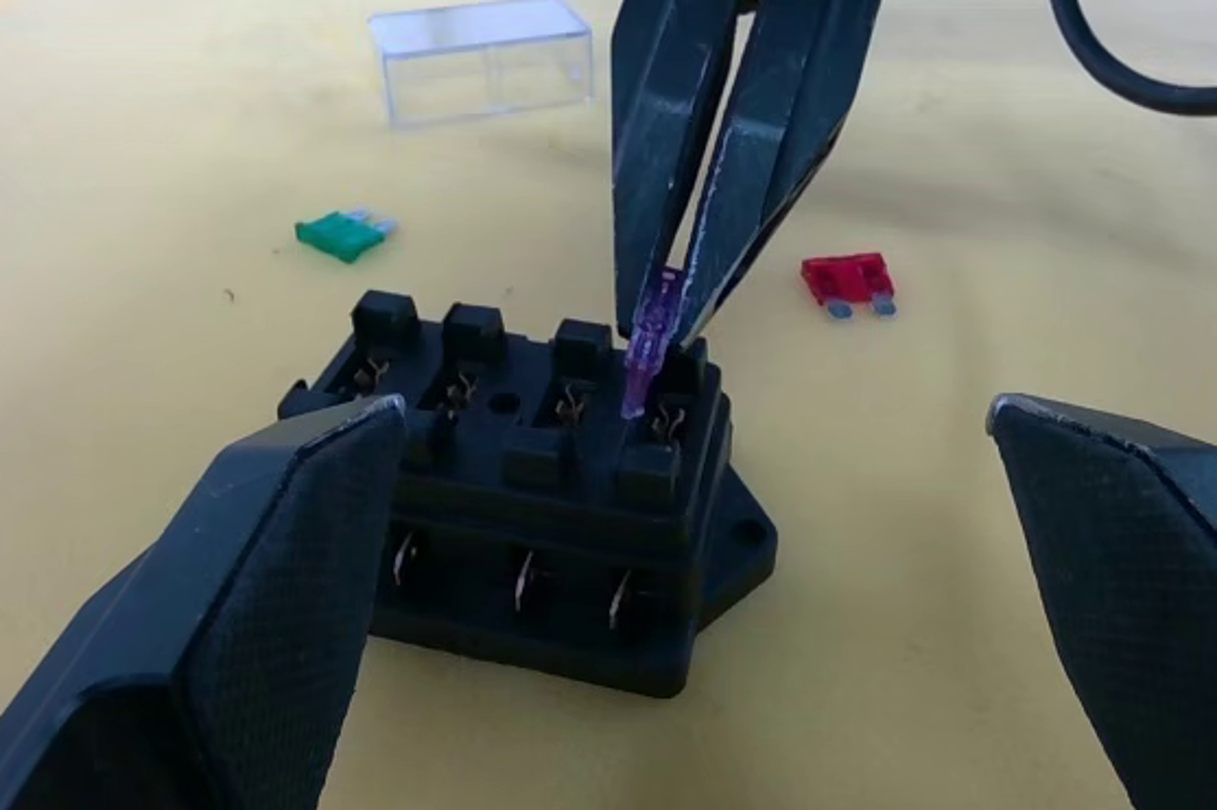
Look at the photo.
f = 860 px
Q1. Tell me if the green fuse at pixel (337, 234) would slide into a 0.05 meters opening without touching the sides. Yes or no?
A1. Yes.

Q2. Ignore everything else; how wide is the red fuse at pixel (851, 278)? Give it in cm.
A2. I'd put it at 2.1 centimeters.

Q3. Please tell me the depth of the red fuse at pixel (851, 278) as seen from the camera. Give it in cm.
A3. It's 20.7 centimeters away.

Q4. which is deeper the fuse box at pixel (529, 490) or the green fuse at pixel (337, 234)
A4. I'd go with the green fuse.

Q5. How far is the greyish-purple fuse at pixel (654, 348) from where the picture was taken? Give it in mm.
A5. Somewhere near 123 millimeters.

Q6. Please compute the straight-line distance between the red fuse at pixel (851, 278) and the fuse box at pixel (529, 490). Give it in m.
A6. 0.116 meters

